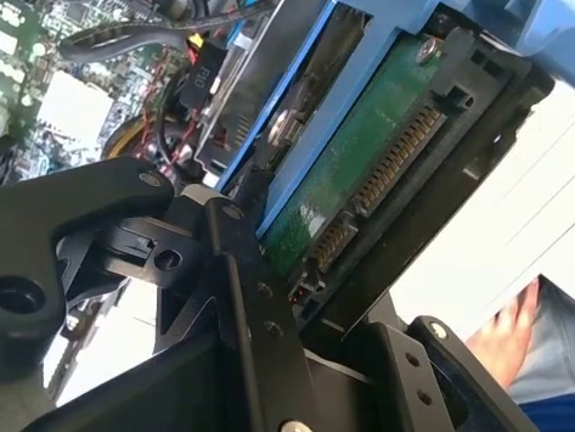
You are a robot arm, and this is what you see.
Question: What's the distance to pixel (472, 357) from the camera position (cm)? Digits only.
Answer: 11.6

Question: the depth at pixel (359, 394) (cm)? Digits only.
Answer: 9.3

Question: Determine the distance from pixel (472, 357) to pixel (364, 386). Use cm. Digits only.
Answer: 3.5

